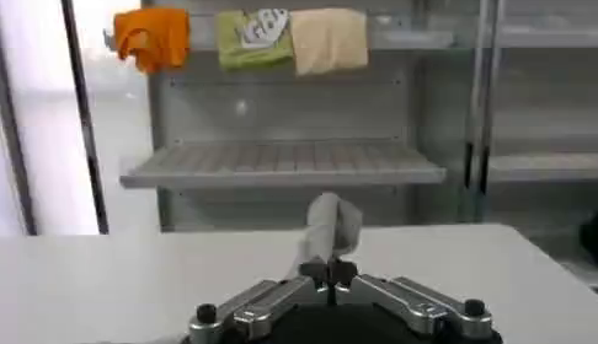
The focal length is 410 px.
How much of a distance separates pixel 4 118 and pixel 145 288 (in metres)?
1.67

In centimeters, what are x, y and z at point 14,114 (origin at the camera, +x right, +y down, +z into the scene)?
(-117.5, -23.5, 172.8)

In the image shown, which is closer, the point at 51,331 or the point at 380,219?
the point at 51,331

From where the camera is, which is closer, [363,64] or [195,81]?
[363,64]

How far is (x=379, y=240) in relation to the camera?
559 mm

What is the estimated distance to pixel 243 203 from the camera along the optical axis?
4.959ft

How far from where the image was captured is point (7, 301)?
43.8cm

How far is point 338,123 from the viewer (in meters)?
1.46

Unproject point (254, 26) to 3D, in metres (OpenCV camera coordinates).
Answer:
(-0.112, -0.366, 1.039)

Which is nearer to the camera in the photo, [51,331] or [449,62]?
[51,331]

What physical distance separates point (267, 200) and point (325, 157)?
1.146ft

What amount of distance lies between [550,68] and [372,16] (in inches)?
25.87

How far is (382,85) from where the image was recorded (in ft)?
4.66

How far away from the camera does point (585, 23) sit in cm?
138.8

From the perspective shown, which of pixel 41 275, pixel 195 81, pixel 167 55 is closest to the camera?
pixel 41 275

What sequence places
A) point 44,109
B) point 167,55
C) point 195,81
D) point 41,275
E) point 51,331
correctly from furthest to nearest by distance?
point 44,109 > point 195,81 > point 167,55 > point 41,275 > point 51,331

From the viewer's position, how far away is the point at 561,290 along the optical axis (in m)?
0.42

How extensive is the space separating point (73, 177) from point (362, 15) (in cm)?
141.7

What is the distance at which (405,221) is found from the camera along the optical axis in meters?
1.51

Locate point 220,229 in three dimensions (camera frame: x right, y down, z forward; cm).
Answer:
(-29.1, 21.4, 153.6)

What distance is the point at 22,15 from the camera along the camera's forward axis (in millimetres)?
1625

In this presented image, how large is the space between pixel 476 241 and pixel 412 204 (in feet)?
3.14

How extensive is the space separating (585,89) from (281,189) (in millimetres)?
1155
